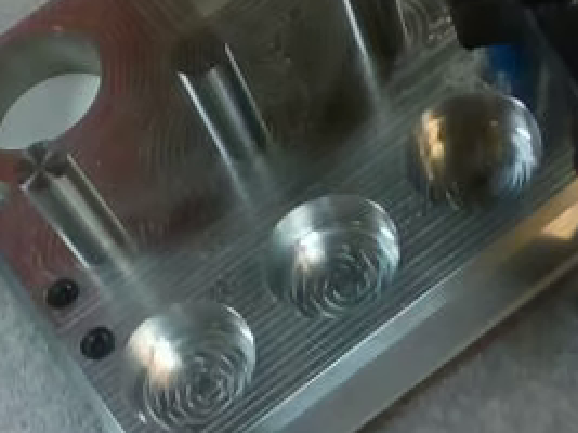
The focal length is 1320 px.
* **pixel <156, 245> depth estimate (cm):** 40
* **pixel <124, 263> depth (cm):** 40
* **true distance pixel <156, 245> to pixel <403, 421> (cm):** 9
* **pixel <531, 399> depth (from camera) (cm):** 40
